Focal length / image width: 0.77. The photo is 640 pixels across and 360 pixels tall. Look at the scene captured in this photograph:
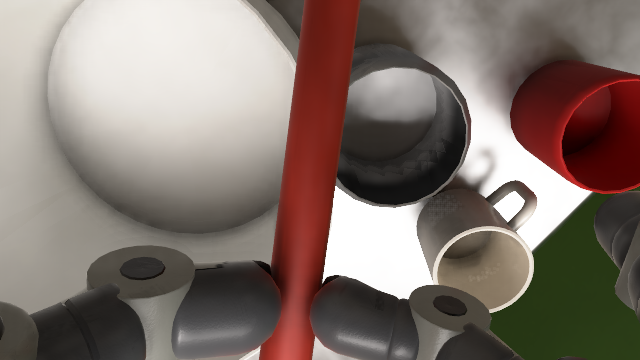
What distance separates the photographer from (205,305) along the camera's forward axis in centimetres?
12.1

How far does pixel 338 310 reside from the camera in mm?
128

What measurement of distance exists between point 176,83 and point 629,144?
1.400 feet

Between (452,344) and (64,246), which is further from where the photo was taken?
(64,246)

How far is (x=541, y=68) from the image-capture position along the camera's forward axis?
47.5 centimetres

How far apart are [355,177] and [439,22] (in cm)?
16.8

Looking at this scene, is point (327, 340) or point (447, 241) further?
point (447, 241)

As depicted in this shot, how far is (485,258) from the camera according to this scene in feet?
1.710

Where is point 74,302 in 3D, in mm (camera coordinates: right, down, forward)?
(-53, 26, 106)

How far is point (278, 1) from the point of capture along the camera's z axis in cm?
46.0

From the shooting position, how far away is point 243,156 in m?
0.503

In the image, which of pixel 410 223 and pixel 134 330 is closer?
pixel 134 330

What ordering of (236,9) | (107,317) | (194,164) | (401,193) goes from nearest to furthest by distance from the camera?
(107,317)
(401,193)
(236,9)
(194,164)

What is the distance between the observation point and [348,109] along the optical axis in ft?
1.607

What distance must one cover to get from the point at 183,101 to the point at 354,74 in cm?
20.3

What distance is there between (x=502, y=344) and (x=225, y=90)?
41.0 centimetres

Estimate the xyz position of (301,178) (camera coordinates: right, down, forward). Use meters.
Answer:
(-0.005, 0.000, 0.137)

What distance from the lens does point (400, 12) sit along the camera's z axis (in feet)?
1.516

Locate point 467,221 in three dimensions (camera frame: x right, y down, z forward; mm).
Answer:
(132, 37, 442)

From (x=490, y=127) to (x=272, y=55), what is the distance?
229mm

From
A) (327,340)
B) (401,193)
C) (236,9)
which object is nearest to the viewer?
(327,340)

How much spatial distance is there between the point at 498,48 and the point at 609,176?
154 millimetres

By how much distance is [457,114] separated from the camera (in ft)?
1.337
